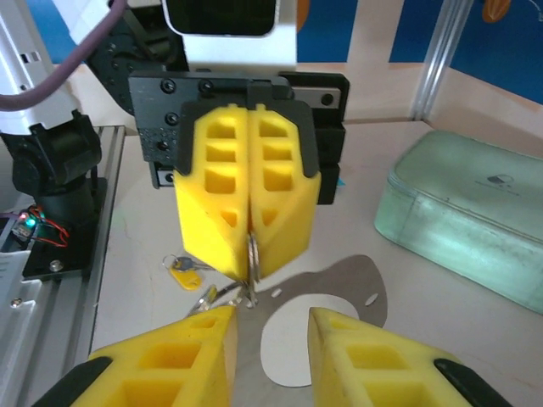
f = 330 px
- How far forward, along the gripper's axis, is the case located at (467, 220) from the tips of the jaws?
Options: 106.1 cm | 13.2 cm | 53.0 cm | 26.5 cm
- 26.5 cm
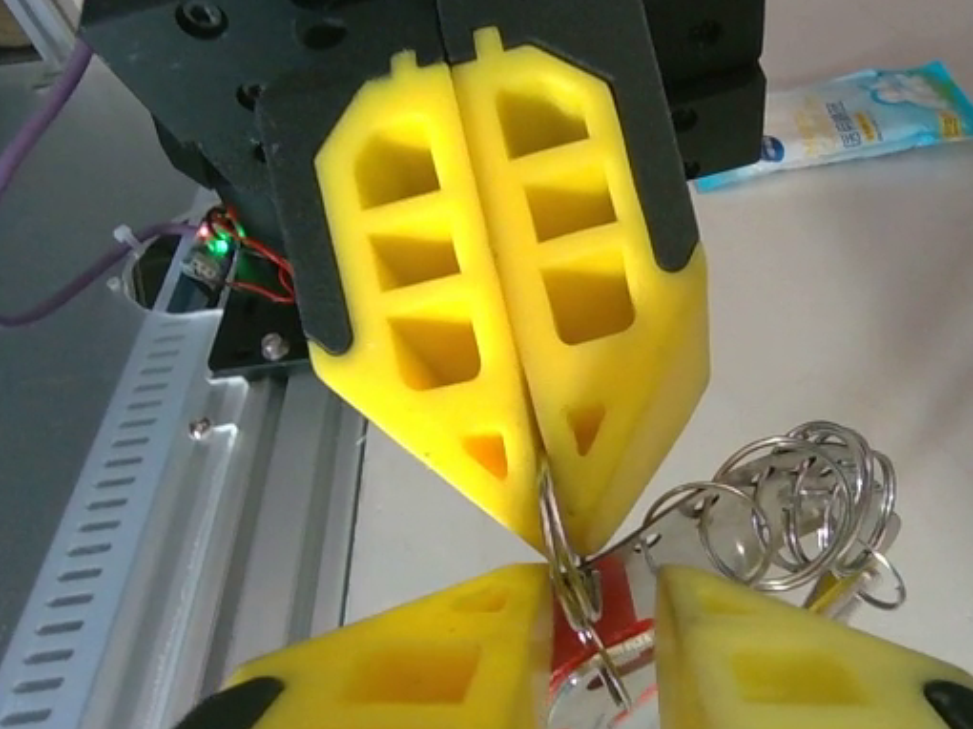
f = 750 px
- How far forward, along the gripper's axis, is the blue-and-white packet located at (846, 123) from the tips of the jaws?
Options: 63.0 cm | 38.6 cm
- 38.6 cm
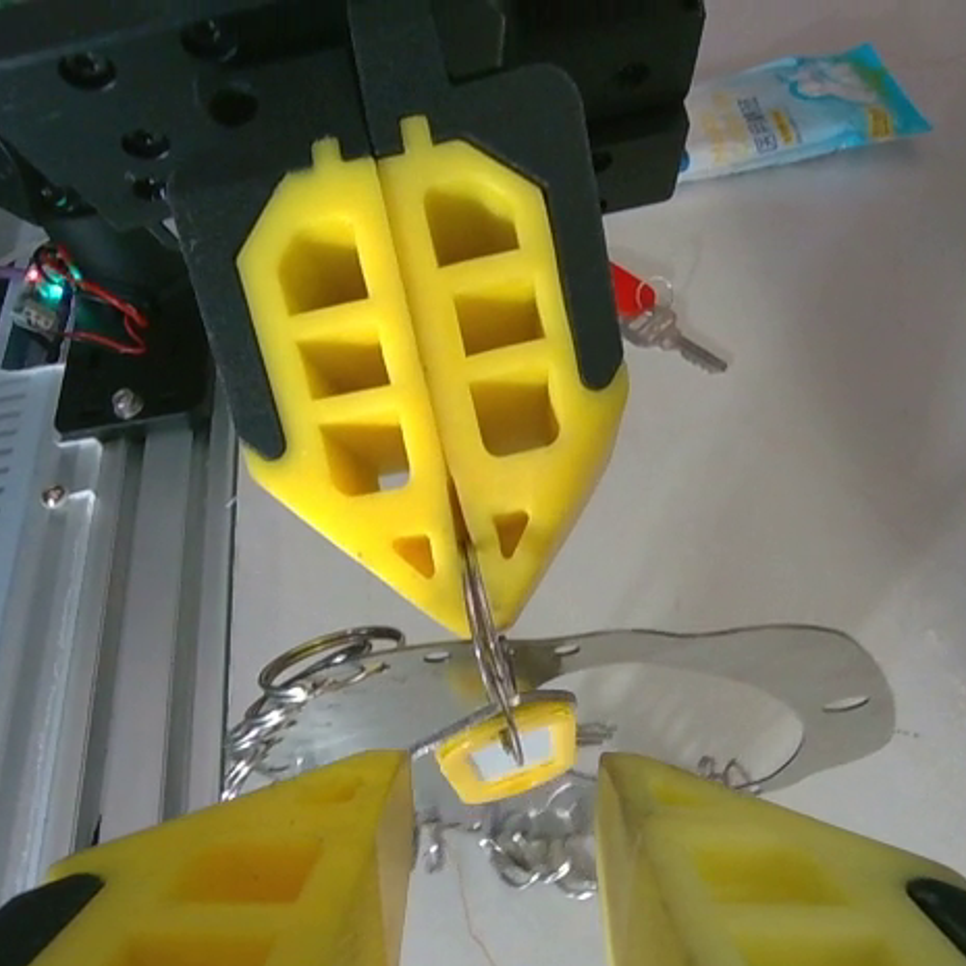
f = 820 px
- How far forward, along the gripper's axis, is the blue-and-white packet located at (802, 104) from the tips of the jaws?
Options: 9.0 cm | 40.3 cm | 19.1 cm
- 40.3 cm
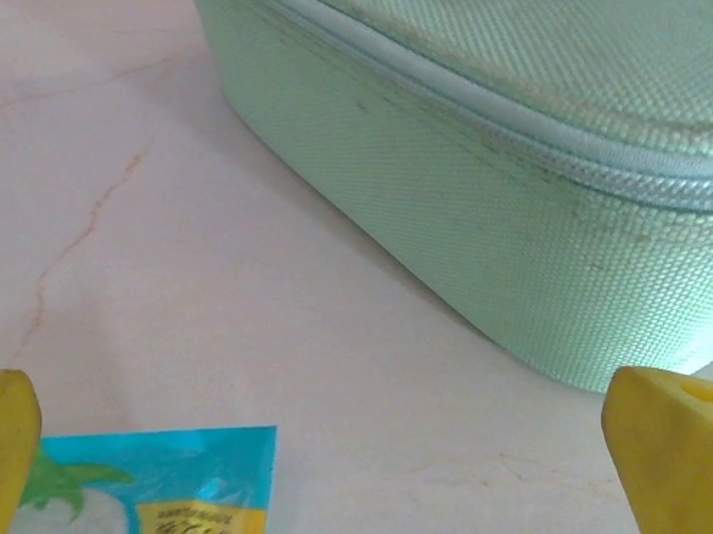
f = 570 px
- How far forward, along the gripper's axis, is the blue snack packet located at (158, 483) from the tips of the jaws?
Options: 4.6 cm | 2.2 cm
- 2.2 cm
